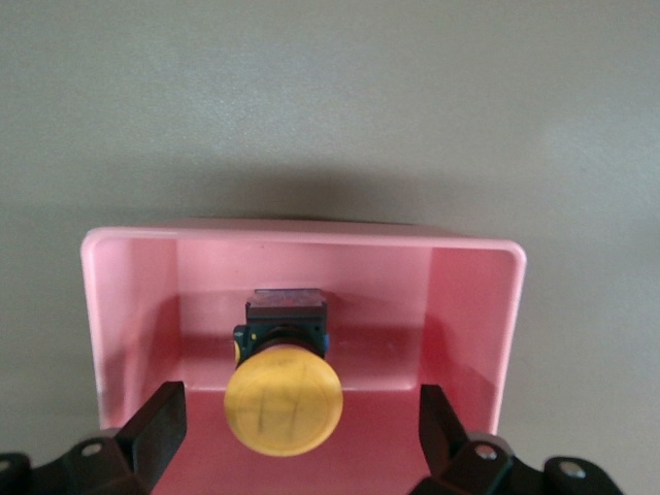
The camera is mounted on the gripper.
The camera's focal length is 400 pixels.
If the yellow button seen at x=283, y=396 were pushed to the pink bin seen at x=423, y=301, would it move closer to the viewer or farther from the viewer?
farther
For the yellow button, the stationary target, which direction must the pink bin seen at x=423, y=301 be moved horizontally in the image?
left
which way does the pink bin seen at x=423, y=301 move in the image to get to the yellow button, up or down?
down
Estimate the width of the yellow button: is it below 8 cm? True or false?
True
